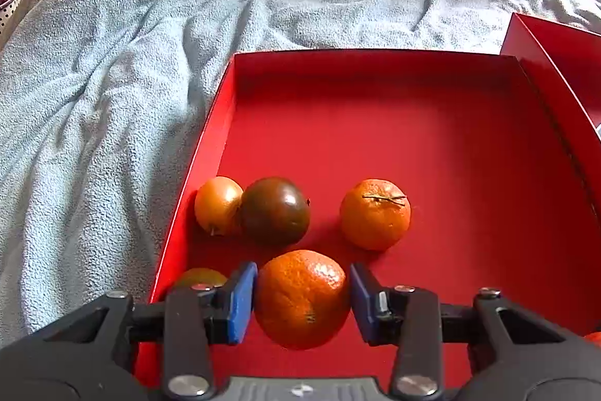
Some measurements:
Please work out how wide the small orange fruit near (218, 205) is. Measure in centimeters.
2.7 cm
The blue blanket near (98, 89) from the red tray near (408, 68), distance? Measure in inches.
12.4 in
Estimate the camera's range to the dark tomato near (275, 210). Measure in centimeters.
20.6 cm
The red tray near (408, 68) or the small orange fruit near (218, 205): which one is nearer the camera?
The small orange fruit
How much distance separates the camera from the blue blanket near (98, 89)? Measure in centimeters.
36.5 cm
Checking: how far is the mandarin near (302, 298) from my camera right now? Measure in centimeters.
12.7 cm
